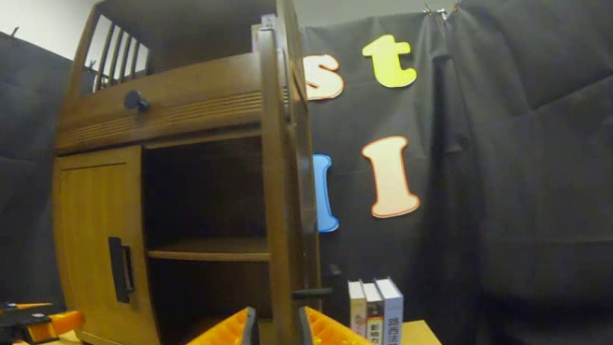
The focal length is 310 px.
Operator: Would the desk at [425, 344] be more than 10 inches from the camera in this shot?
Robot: Yes
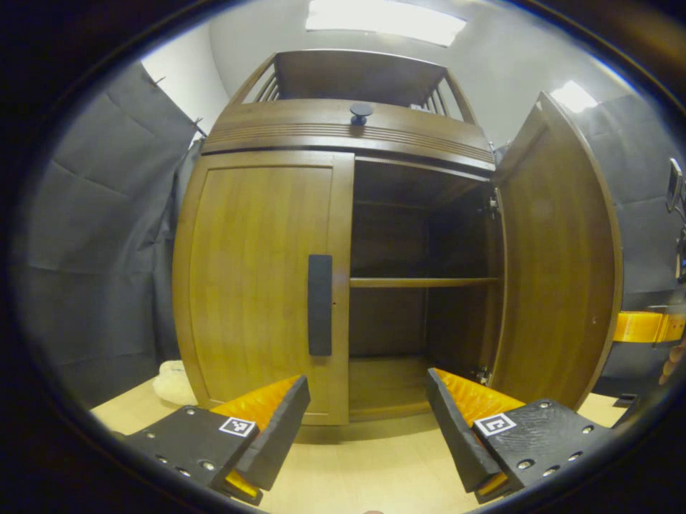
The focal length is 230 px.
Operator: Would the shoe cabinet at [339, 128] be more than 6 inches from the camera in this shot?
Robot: Yes
